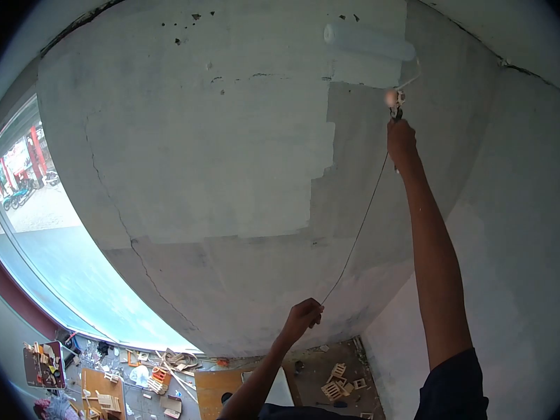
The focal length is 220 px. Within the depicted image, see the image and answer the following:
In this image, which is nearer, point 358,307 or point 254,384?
point 254,384

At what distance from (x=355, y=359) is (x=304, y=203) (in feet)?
7.11

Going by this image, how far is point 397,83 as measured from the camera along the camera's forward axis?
44.2cm

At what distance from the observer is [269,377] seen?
377mm

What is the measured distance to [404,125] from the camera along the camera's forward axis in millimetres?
371

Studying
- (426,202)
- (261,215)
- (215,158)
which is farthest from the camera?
(261,215)

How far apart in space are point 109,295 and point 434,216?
169.6 cm

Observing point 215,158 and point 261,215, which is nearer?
point 215,158

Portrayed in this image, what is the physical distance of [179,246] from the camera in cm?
71.9

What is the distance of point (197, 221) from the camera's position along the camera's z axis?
25.58 inches

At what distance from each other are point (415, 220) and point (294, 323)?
0.35 m

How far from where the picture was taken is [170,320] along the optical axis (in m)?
1.14

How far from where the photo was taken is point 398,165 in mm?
352

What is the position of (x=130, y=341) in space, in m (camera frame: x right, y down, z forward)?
(-1.669, 1.425, 1.584)

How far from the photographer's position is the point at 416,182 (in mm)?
318

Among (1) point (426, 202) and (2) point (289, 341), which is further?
(2) point (289, 341)

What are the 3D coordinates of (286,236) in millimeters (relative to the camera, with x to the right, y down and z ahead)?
(22, 97, 774)

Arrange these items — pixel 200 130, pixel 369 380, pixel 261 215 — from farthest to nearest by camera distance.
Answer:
pixel 369 380 → pixel 261 215 → pixel 200 130

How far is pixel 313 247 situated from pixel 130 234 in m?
0.71

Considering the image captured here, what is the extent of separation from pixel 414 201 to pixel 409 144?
0.12m

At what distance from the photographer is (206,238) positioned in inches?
28.13

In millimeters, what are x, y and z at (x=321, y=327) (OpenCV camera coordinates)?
(318, 943, 1508)

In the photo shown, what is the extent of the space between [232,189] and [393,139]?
43.3 cm
